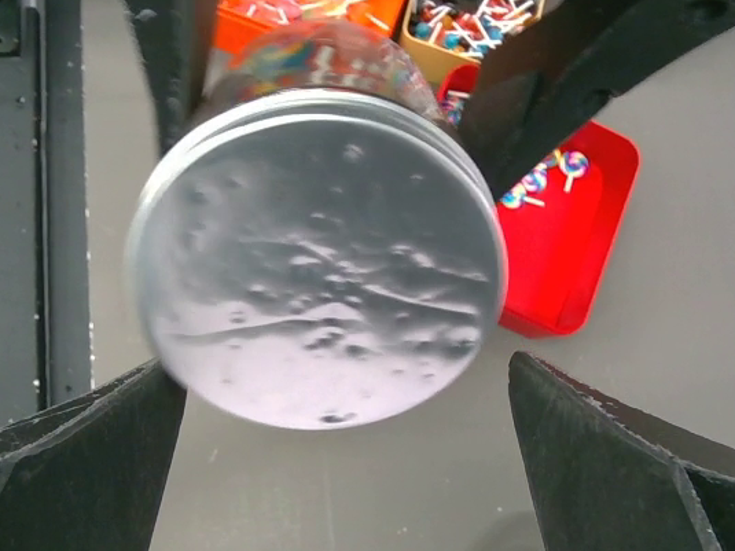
**Give the depth of the point at (133, 509) relative to the camera. Measure in inches. Roughly is fine. Digits only.**
4

**Give the depth of the point at (129, 208) relative to the camera. Measure in inches. Roughly is fine. Digits only.**
18

**Give the depth of the point at (91, 401) relative to the camera. Measure in inches. Roughly is fine. Digits only.**
4

**Give the depth of the point at (227, 462) relative to the camera. Measure in inches. Roughly is fine. Digits only.**
17

**Give the depth of the point at (99, 128) relative to the camera. Measure in inches. Roughly is fine. Digits only.**
18

**Give the depth of the point at (221, 351) relative to the camera. Measure in inches. Roughly is fine. Digits only.**
5

**Estimate how far from the lens the point at (320, 61) is. Measure in inches. Roughly is fine. Digits only.**
5

